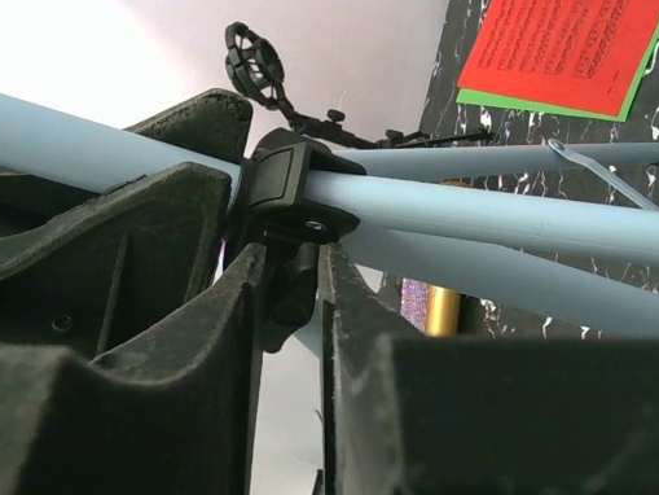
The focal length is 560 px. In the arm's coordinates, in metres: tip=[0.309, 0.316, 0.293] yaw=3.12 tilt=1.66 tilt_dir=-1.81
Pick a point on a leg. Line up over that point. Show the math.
Leg: at (497, 274)
Going straight down, the gripper lands at: (292, 256)
Offset right in the image ≈ -0.003 m
Offset up in the image ≈ 0.021 m, after correcting for the viewing angle (in raw pixels, the point is below the landing spot)
Image right, in the arm's axes = (cos(yaw), sin(yaw)) = (cos(3.12), sin(3.12)) = (-1.000, 0.022)
Image up, in the arm's axes = (-sin(yaw), cos(yaw)) = (-0.022, -1.000)
Move = offset right × image right + offset up × image up = -0.003 × (-1.000, 0.022) + 0.021 × (-0.022, -1.000) = (0.003, -0.021) m
Goal = tip + move = (0.309, 0.316) + (0.003, -0.021) = (0.312, 0.295) m
Distance to move = √(0.003² + (-0.021)²) = 0.021 m
Lined up before moving (within 0.02 m)? 0.021 ≥ 0.02, so no
